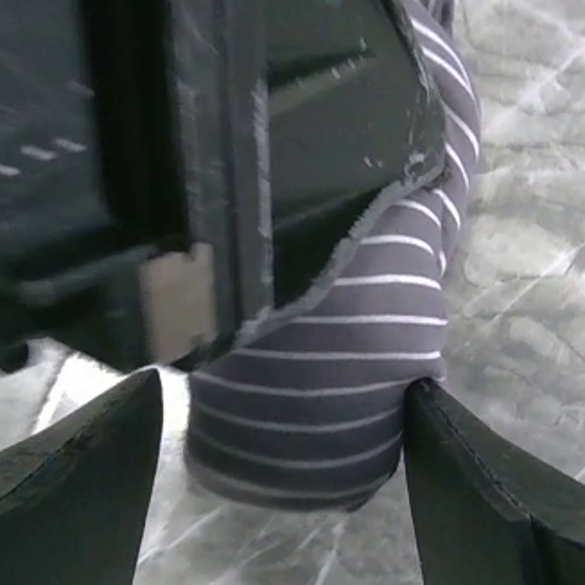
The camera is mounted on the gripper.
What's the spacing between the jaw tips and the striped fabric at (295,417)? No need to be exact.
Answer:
3 centimetres
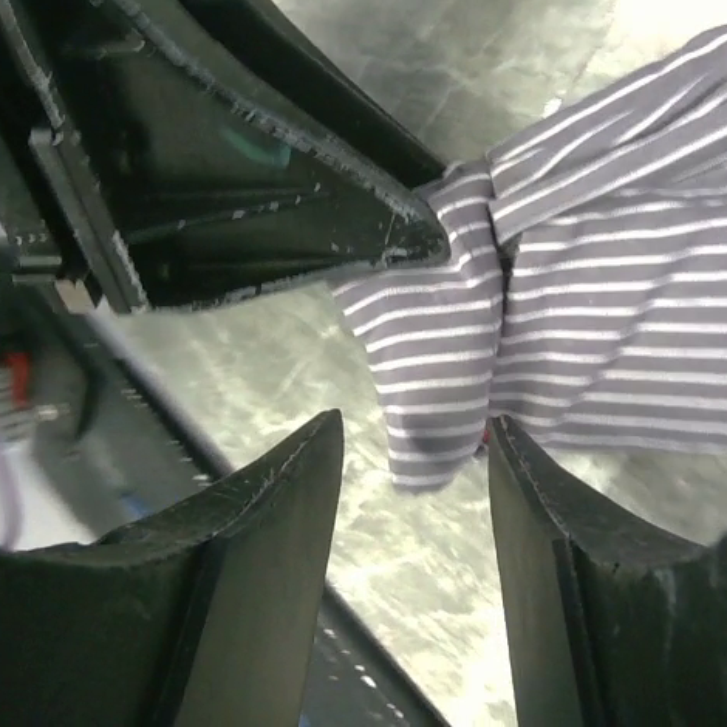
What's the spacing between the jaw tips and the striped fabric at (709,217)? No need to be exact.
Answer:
9 centimetres
